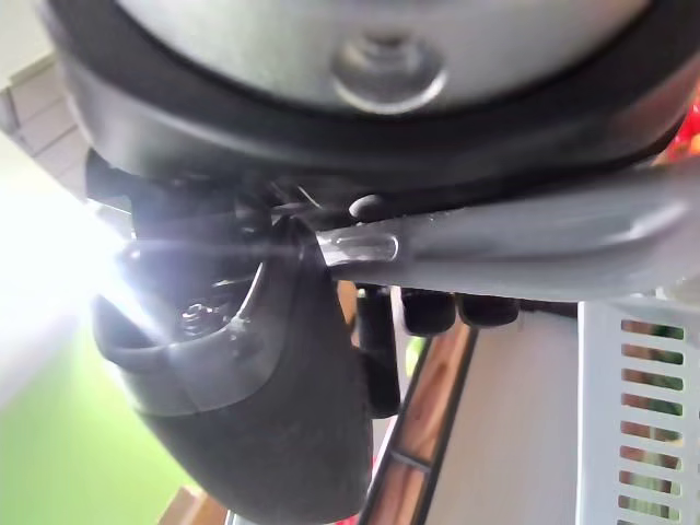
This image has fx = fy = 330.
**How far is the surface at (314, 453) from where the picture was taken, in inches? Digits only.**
2.9

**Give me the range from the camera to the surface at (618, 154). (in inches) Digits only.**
2.2

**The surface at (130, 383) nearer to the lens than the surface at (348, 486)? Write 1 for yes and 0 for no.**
1

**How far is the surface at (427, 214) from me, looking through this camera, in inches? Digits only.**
2.8

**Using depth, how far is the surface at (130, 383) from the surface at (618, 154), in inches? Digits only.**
3.4

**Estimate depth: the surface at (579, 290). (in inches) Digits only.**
2.4

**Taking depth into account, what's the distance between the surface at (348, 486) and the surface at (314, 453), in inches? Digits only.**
1.1

